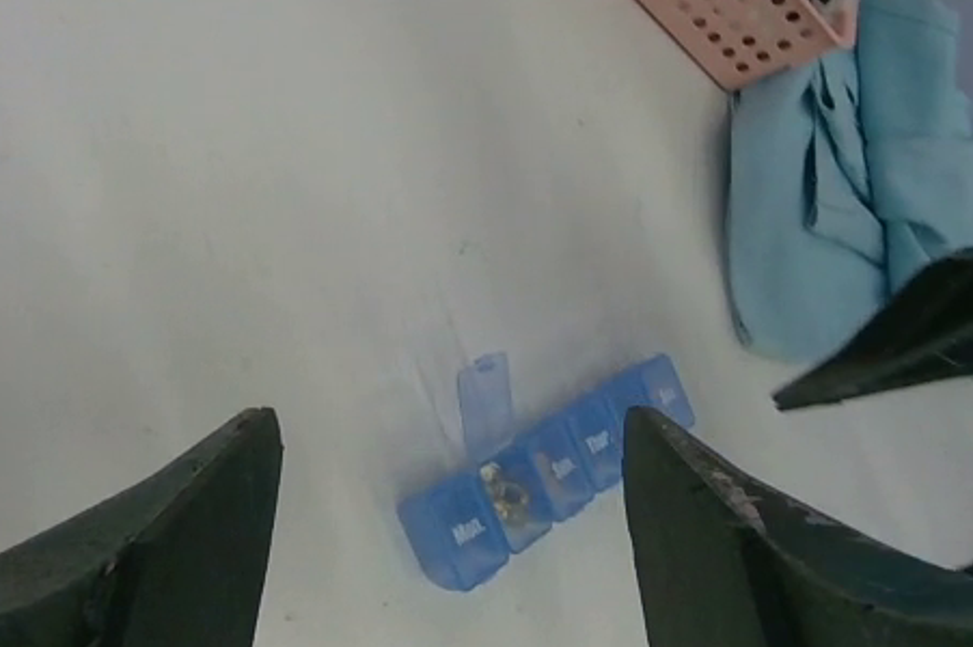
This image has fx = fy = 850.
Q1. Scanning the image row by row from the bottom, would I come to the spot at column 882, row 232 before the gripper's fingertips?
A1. No.

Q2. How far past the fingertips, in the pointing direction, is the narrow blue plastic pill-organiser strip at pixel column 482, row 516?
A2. 2.6 inches.

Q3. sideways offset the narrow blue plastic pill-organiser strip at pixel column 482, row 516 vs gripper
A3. Right: 0.5 inches.

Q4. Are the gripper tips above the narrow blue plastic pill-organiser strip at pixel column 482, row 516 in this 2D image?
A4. Yes.

